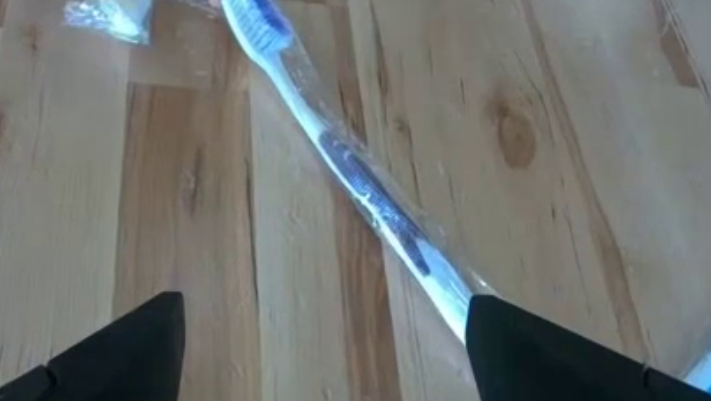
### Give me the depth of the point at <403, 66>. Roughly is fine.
approximately 24 cm

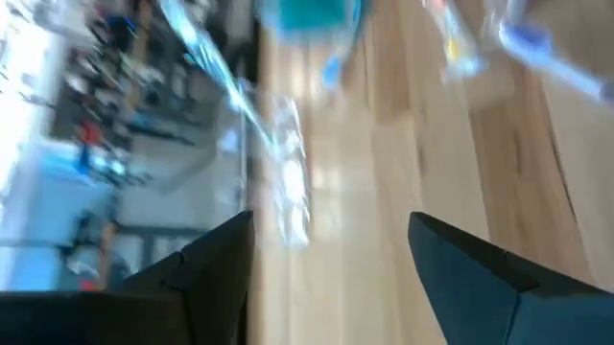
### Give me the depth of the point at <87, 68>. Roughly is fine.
approximately 300 cm

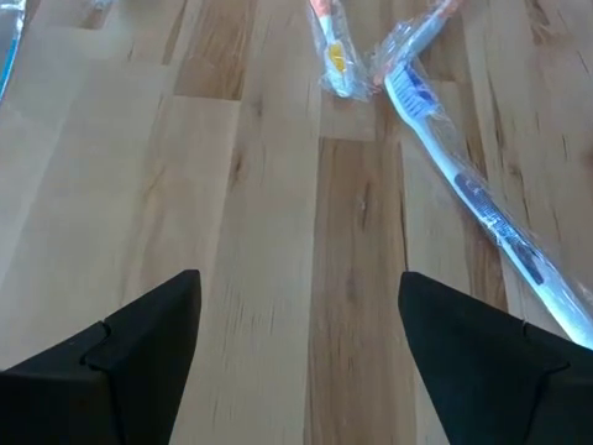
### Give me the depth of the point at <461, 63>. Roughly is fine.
approximately 25 cm

